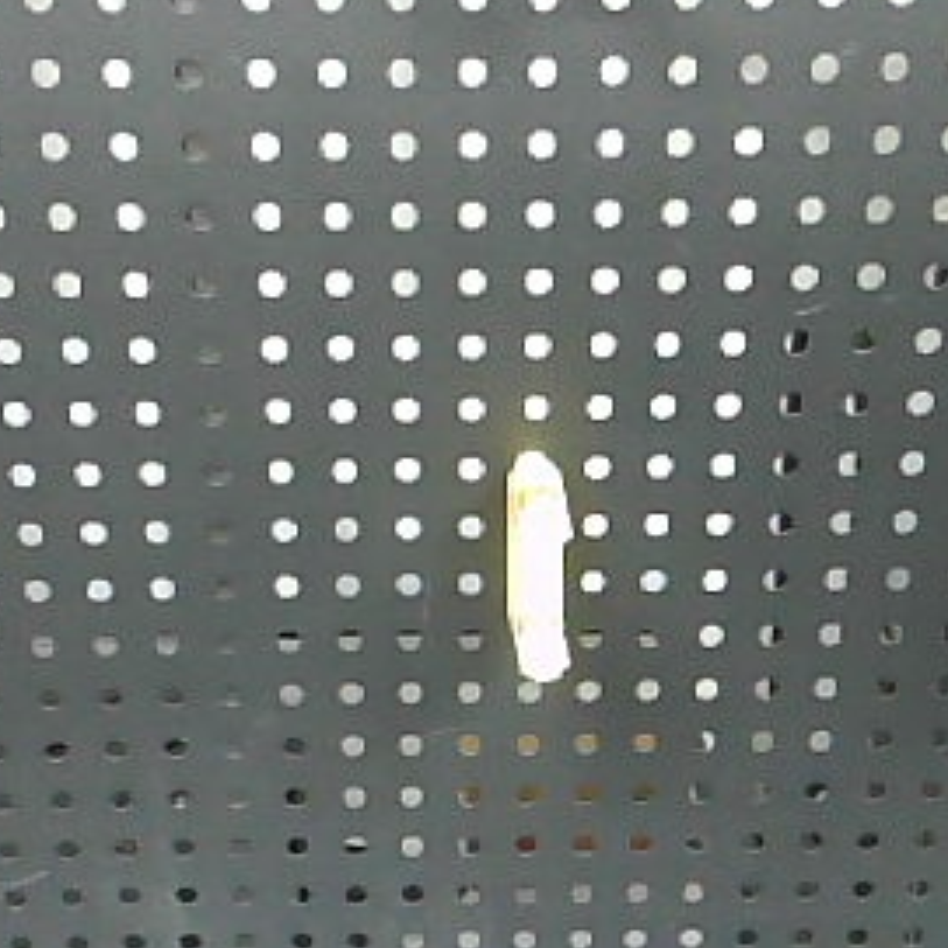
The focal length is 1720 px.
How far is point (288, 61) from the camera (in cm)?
38.3
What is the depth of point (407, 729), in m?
0.461
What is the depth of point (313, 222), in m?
0.400
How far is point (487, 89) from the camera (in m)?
0.388
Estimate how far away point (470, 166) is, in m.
0.395
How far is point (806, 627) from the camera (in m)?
0.447
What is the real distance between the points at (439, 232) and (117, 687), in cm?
14.5
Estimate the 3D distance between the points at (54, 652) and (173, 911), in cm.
8.4
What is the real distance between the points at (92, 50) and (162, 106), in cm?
1.9
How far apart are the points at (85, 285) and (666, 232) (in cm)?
13.7
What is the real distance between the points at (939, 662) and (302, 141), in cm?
21.0
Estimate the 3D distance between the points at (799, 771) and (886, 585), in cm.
5.7
